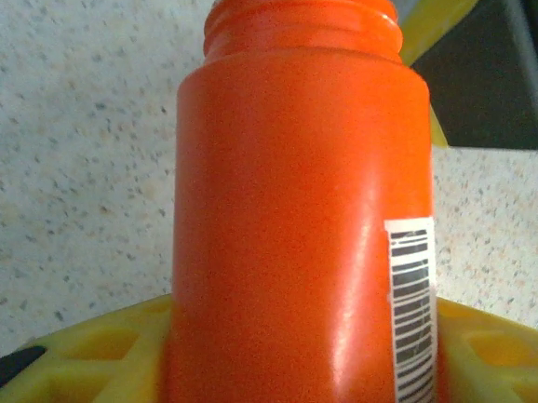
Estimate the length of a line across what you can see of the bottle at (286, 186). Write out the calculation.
Real size ≈ 4.5 cm
Edges: (176, 186), (432, 186)
Size in the image = 432 - 176 = 256 px
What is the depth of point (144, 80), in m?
0.187
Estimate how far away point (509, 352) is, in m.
0.062
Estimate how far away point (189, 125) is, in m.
0.061
